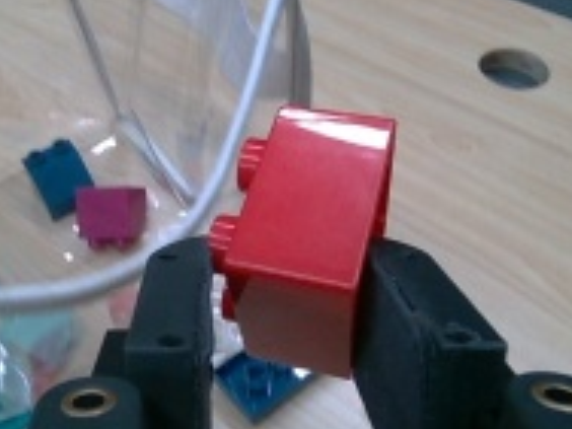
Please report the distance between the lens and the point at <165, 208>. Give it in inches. 15.7 inches
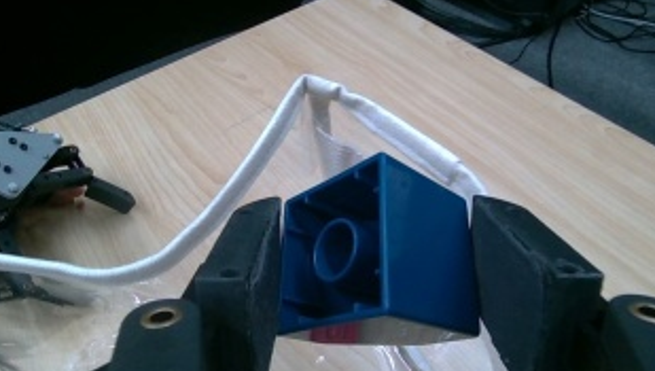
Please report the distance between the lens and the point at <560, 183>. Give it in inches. 16.3 inches
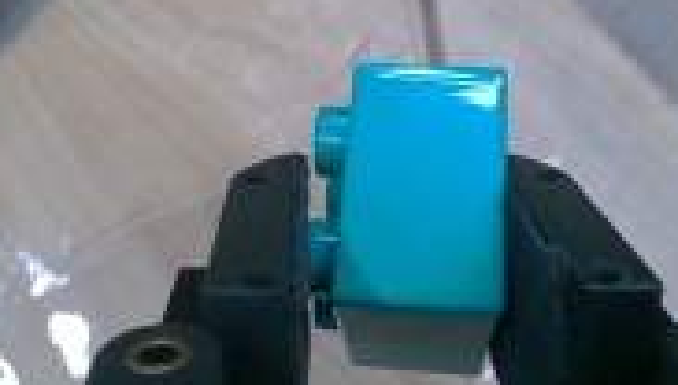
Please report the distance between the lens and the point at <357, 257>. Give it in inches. 3.7 inches
